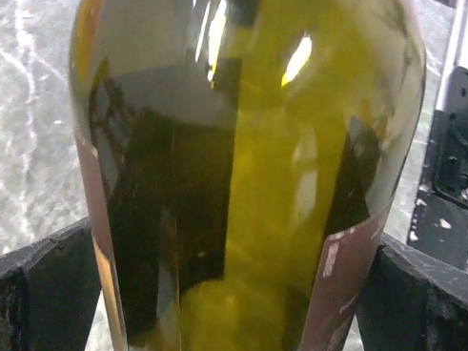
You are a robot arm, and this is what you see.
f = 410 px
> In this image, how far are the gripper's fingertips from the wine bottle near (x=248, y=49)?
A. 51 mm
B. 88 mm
B
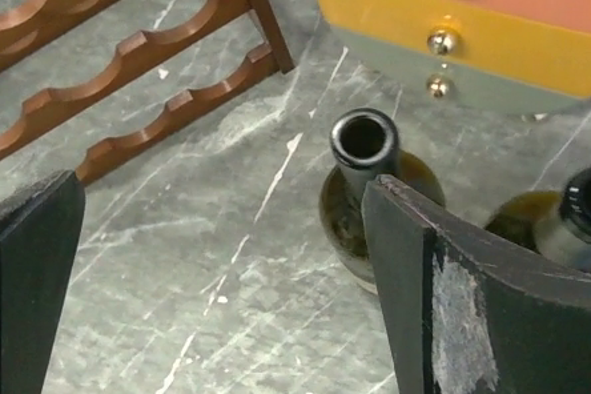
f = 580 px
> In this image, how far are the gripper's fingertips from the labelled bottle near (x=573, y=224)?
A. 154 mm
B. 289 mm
A
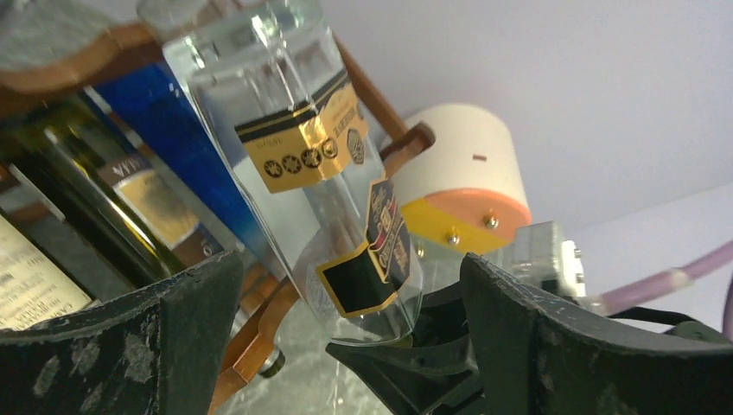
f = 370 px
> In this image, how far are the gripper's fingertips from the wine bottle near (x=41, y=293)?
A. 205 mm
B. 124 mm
A
